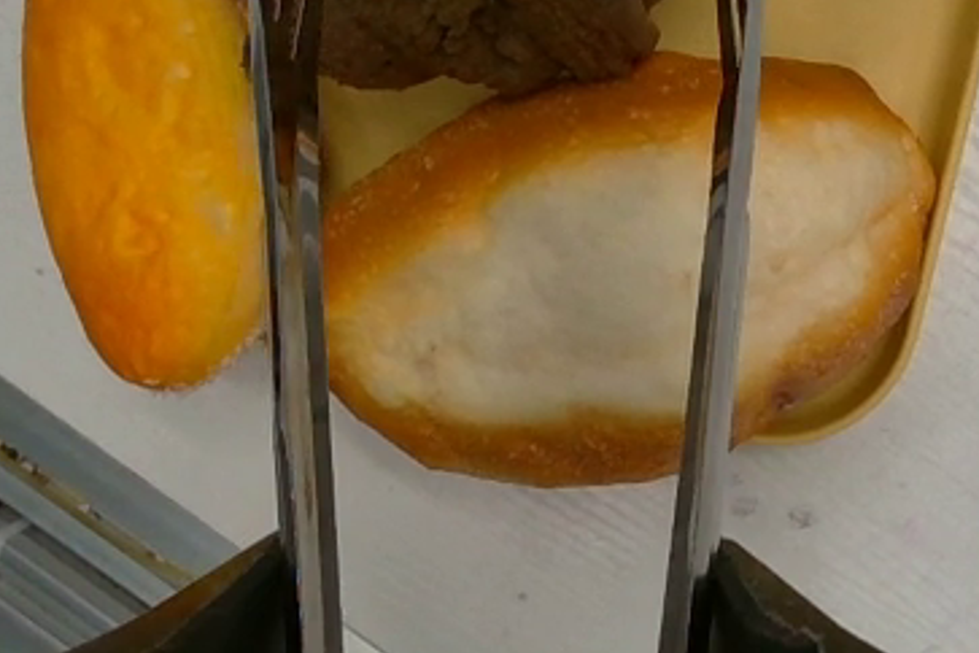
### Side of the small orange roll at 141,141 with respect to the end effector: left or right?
left

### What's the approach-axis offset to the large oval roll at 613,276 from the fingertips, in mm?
about 76 mm

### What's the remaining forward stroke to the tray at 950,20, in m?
about 0.153 m

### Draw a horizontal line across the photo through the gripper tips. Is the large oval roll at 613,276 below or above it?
above

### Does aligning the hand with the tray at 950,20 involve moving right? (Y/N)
Y

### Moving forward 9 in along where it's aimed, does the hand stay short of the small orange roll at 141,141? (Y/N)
N

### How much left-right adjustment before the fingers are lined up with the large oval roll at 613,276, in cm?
right by 1.9 cm

